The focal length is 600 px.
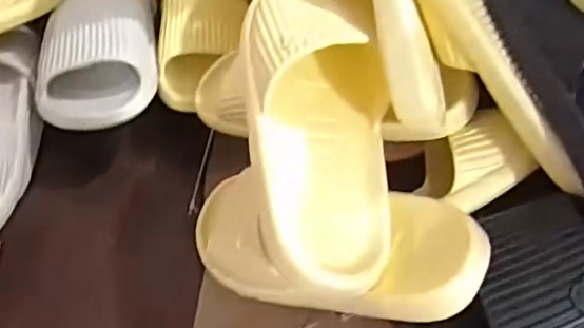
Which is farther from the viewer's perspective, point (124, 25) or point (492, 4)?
point (124, 25)

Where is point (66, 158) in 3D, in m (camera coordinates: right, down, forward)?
(-0.218, -0.006, 0.591)

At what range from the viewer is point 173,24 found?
1.973 feet

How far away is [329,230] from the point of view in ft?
1.28

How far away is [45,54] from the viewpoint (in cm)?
58.5

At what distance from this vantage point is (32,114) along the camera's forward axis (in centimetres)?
58.5

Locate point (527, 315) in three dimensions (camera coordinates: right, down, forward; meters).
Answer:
(0.148, 0.095, 0.375)

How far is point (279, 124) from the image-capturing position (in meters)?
0.40

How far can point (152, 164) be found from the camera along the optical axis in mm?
593

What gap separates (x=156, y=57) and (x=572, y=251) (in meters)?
0.42

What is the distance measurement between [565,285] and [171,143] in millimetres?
389

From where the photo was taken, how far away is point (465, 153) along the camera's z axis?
17.25 inches

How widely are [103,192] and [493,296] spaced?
1.190 feet

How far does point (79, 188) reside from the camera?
0.57m

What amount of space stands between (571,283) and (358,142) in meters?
0.16

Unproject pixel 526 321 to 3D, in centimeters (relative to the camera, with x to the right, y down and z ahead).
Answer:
(14.7, 9.8, 37.4)

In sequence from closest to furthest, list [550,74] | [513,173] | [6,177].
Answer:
1. [550,74]
2. [513,173]
3. [6,177]

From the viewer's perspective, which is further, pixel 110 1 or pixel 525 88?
pixel 110 1

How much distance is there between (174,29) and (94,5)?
0.262 feet

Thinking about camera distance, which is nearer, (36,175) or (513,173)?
(513,173)

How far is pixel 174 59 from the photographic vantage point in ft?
1.95

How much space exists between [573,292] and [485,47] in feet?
0.54

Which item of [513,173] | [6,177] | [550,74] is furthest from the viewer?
[6,177]
